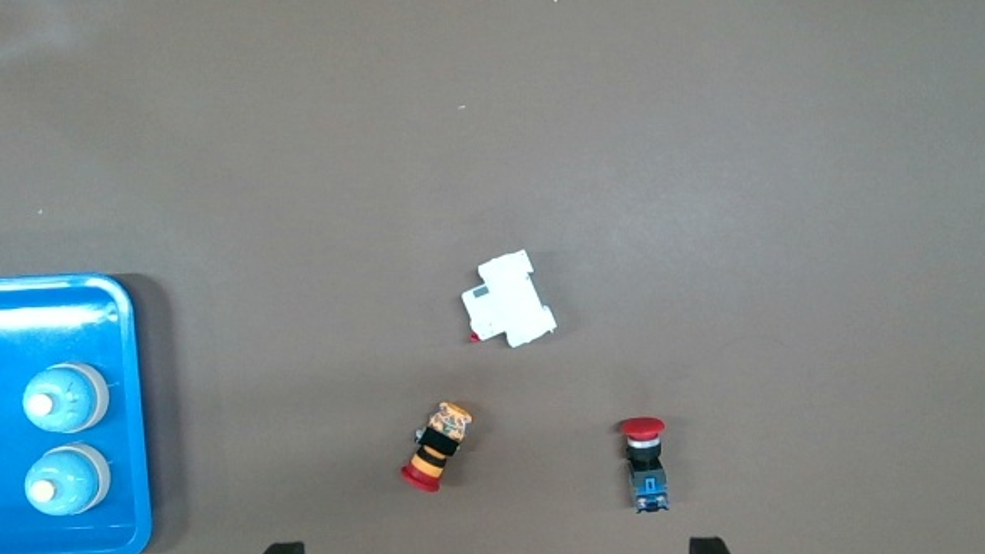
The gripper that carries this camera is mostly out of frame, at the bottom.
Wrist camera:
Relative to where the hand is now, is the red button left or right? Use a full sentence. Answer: To line up with the red button, the gripper must shift right.
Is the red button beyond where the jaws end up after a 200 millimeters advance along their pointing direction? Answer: yes
